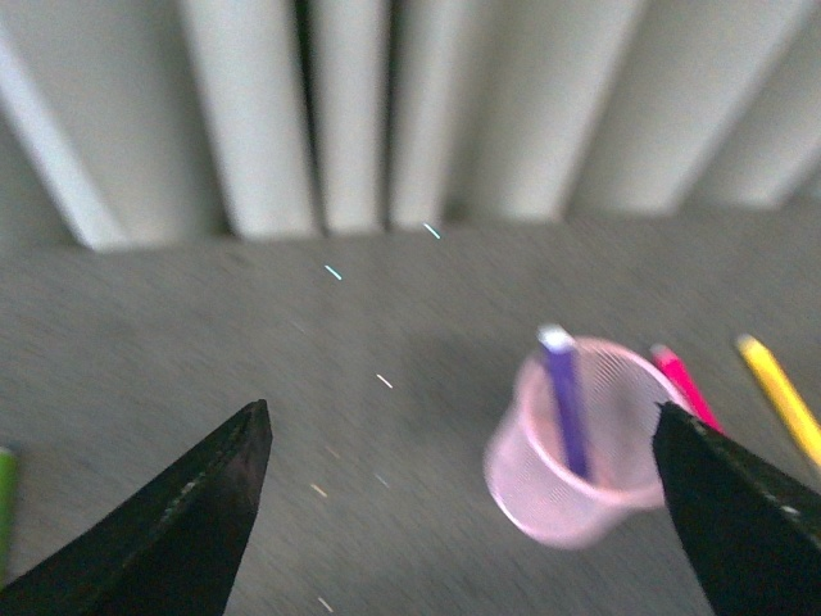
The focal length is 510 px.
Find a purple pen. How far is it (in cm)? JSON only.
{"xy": [557, 343], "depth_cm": 25.7}
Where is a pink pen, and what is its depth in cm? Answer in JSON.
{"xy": [665, 359], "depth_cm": 40.1}
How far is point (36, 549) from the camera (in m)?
0.282
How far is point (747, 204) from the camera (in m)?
0.563
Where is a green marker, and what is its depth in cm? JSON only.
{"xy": [7, 456], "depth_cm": 31.0}
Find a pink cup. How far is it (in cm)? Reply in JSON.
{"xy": [566, 510], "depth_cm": 25.9}
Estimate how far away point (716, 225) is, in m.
0.533
